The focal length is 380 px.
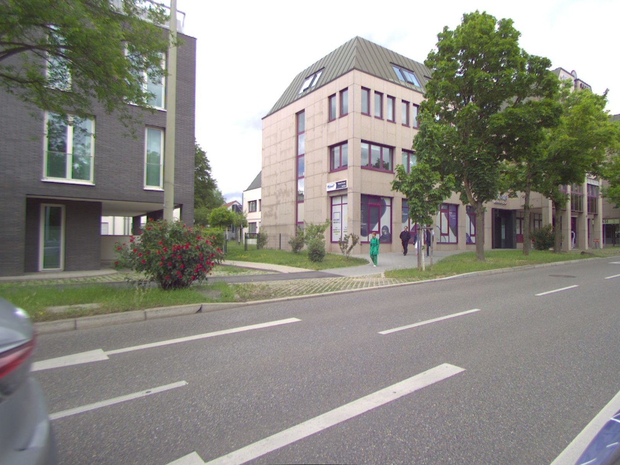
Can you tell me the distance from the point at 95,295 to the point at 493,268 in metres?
13.2

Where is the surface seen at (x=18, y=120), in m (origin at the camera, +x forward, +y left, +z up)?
(14.13, 10.64, 3.95)

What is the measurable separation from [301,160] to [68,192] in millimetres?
17925

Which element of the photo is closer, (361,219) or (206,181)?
(361,219)

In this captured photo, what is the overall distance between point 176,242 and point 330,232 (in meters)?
17.7

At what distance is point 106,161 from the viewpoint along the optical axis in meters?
15.7

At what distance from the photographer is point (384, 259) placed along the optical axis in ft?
65.5

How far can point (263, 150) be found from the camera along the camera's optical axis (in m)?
33.2

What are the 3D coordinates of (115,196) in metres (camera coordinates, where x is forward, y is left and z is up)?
(15.84, 7.97, 1.43)

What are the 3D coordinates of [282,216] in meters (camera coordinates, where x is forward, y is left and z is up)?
(30.40, 2.17, 1.21)

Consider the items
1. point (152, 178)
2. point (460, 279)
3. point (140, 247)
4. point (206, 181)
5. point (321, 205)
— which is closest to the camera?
point (140, 247)

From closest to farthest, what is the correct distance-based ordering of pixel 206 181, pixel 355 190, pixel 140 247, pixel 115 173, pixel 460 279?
pixel 140 247
pixel 460 279
pixel 115 173
pixel 355 190
pixel 206 181

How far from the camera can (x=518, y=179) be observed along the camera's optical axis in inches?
905

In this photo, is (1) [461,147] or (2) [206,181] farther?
(2) [206,181]

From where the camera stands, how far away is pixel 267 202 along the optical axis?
32.4m

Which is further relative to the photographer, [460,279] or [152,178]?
[152,178]

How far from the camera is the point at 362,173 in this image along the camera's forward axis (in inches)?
943

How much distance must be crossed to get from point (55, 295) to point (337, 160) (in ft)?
76.8

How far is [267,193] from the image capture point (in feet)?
106

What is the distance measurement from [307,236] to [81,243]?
1061cm

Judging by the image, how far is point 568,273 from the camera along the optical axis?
13910 mm

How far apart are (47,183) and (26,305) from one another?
10.2 metres

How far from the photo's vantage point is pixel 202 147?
58.5m
